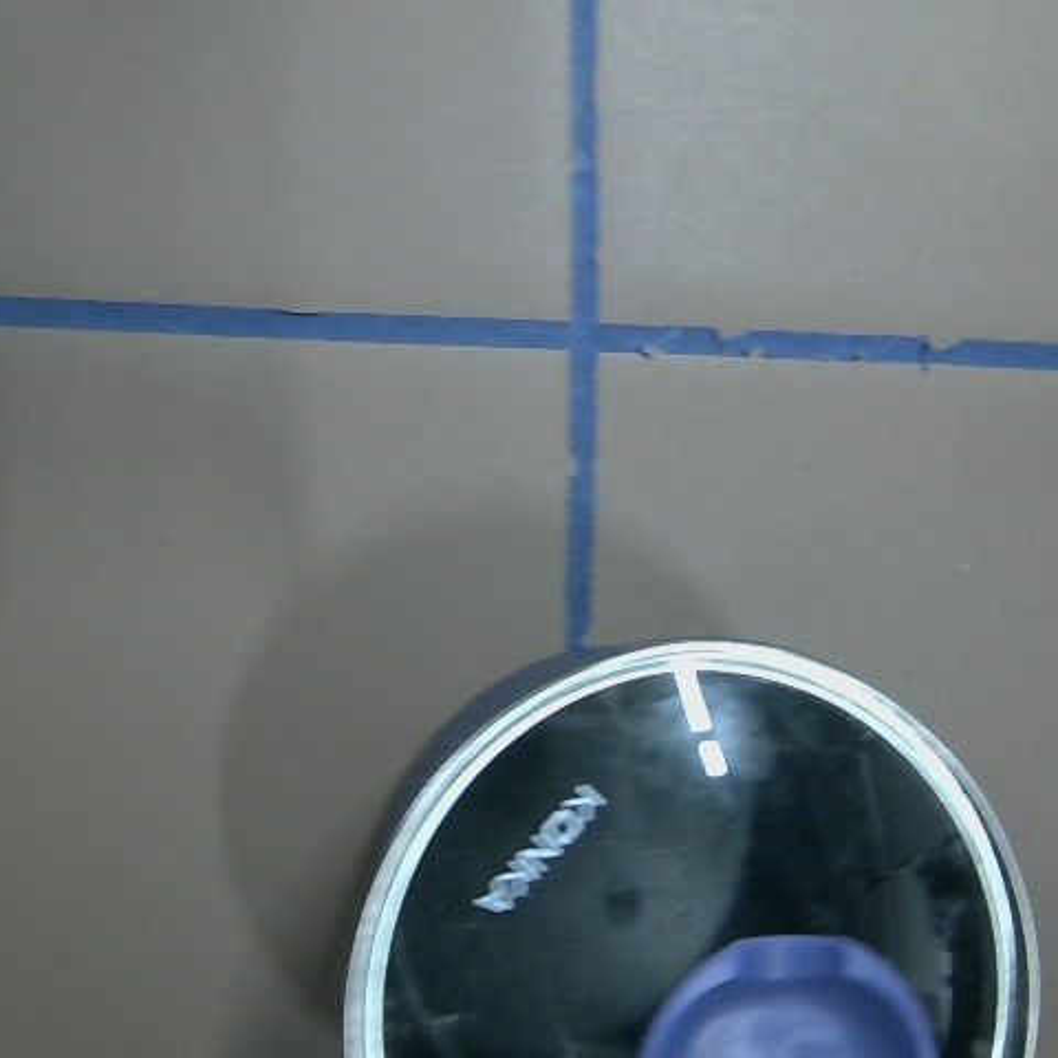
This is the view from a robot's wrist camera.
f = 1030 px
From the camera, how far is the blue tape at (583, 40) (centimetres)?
36.3 cm.
